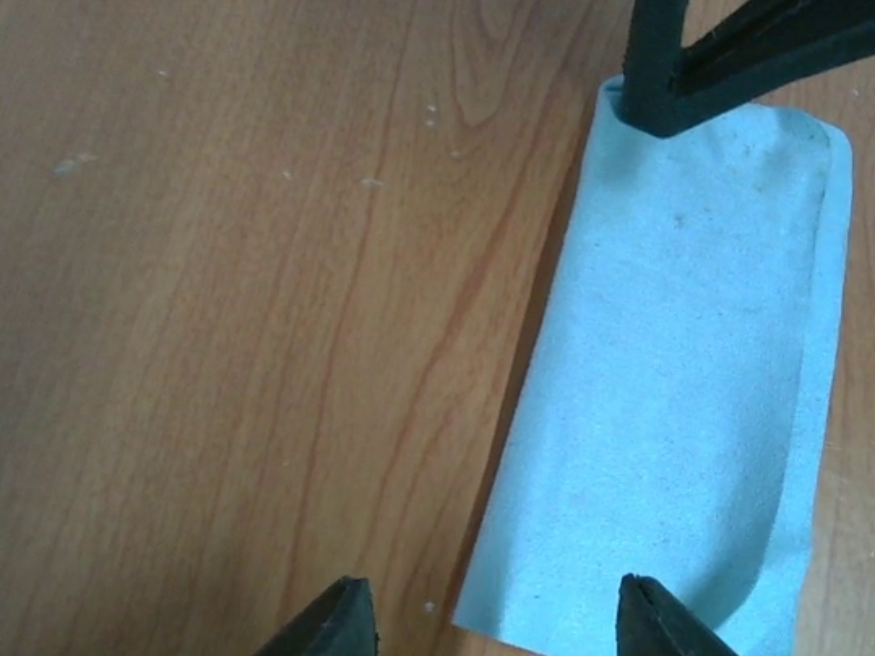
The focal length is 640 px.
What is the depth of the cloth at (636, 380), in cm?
14.9
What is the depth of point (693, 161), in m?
0.16
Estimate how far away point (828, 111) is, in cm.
16.9
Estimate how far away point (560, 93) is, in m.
0.16
